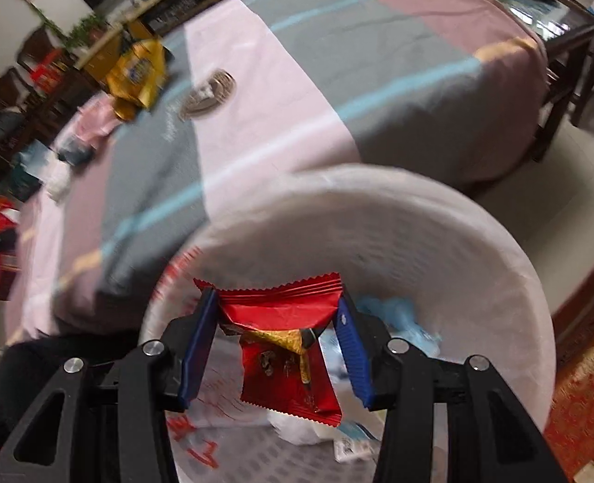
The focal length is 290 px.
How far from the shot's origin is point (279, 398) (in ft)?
0.393

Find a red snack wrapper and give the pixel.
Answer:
[286, 356]

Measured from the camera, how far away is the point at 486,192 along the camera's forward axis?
0.581m

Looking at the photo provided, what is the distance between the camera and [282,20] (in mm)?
314

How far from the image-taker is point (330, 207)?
7.57 inches

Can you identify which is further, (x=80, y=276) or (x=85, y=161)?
(x=85, y=161)

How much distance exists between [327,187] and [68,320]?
33.4cm

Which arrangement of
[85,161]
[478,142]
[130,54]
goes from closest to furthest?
[478,142], [130,54], [85,161]

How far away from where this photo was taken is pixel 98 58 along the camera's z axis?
1521mm

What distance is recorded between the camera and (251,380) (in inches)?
4.88

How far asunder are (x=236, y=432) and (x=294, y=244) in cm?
18.5

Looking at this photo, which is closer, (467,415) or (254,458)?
(467,415)

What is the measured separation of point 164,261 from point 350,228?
6.39 inches

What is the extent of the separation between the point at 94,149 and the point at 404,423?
503 millimetres

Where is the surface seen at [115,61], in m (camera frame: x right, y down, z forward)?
(-1.470, -1.457, 1.631)

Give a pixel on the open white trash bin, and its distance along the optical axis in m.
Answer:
(443, 244), 0.176 m

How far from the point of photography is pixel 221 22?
1.260 feet

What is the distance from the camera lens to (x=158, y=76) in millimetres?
331

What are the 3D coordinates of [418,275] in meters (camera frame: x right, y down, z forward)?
(0.110, 0.032, 0.241)
